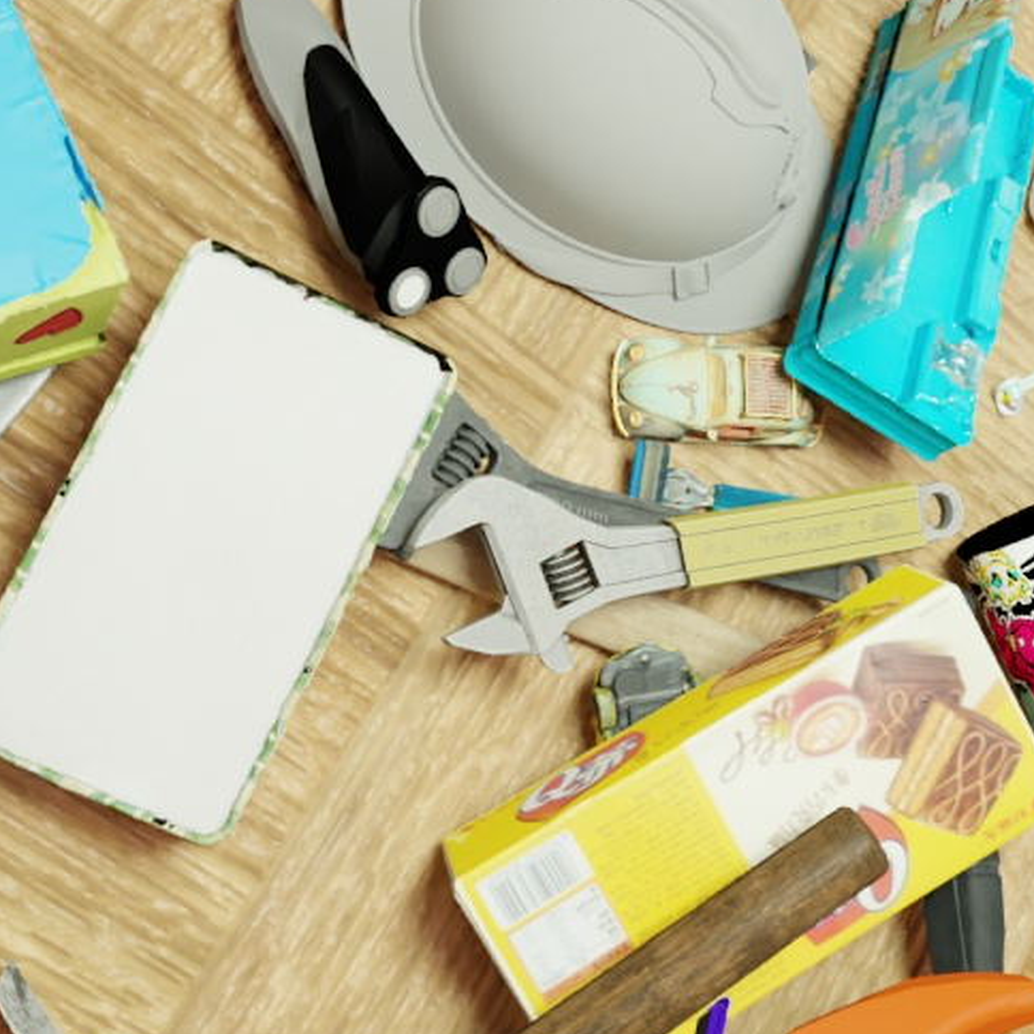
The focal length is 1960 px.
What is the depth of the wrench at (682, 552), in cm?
84.0
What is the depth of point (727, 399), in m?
0.86
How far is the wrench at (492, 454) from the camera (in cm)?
83.8
